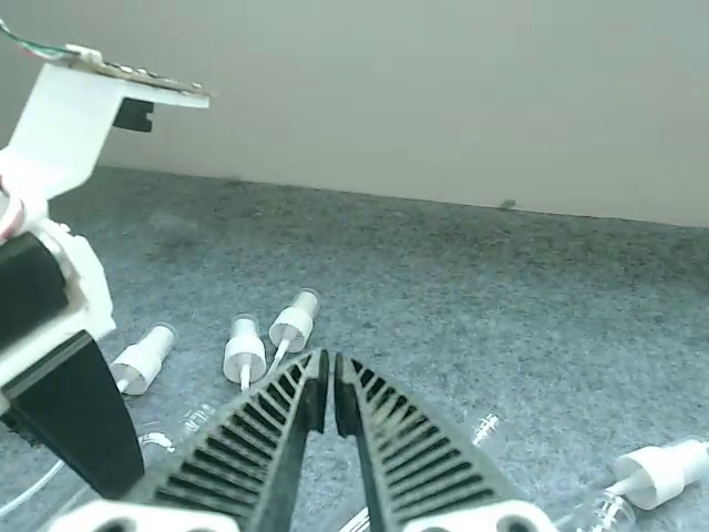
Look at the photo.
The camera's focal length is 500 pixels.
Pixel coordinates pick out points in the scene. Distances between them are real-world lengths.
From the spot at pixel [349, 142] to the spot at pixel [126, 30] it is 22.1 cm.
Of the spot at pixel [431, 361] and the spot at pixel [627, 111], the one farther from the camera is the spot at pixel [627, 111].
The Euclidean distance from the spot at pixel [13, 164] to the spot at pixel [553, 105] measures 37.2 cm.
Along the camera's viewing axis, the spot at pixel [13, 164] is 13.7 cm out.
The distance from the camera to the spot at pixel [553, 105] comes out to 39.8 cm.
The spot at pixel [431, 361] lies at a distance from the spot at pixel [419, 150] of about 22.1 cm.
